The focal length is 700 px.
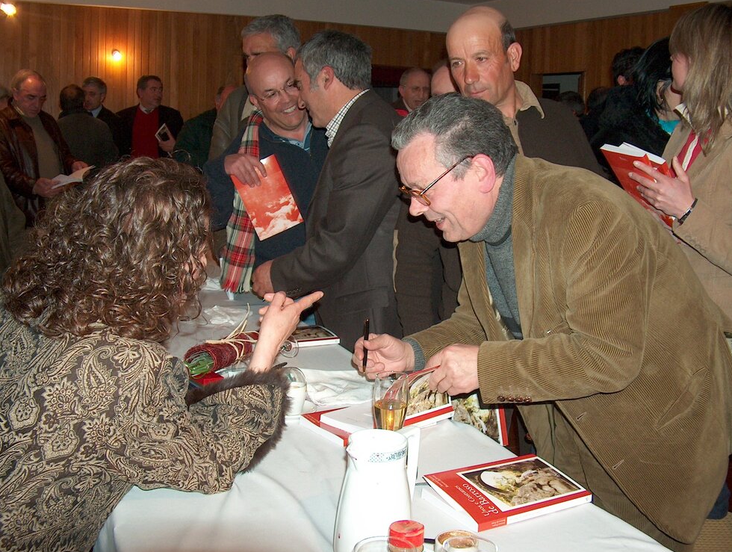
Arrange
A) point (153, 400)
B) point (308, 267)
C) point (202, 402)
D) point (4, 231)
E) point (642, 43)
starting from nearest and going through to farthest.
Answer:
point (153, 400)
point (202, 402)
point (308, 267)
point (4, 231)
point (642, 43)

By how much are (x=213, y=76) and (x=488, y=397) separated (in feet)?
28.6

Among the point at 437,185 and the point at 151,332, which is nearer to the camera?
the point at 151,332

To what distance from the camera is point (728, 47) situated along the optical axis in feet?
7.34

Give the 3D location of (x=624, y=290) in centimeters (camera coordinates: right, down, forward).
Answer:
(56, 3, 150)

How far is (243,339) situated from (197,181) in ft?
2.78

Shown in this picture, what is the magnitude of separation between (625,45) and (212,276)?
7625 millimetres

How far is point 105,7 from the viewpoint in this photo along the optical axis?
8.72 meters

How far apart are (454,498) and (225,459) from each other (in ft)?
1.53

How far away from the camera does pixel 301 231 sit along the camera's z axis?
3257 millimetres

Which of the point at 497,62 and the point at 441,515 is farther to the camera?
the point at 497,62

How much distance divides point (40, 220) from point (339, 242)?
4.39 feet

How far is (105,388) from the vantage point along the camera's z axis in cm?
124

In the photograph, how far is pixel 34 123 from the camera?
602cm

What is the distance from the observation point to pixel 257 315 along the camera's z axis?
2.83 meters

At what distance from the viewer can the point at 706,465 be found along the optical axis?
66.3 inches

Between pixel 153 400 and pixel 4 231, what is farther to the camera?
pixel 4 231

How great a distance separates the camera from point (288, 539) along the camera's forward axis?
1.27m

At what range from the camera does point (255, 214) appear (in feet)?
9.94

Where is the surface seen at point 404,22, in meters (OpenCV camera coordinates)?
(0.59, -3.89, 10.71)

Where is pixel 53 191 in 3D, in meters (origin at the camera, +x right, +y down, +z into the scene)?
(-2.51, -0.68, 5.64)

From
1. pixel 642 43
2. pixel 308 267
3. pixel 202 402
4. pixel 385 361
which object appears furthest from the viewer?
pixel 642 43

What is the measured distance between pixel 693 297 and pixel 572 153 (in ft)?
3.42
